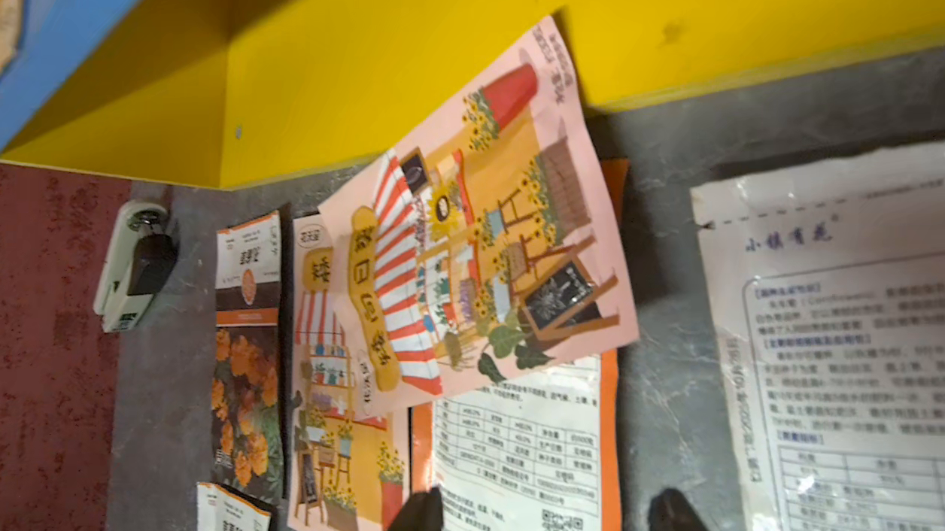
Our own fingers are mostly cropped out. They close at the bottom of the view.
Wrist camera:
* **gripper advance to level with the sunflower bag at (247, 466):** 0.175m.
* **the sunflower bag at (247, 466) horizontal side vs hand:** Left.
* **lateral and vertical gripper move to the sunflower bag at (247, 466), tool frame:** Left 0.196m, down 0.195m.
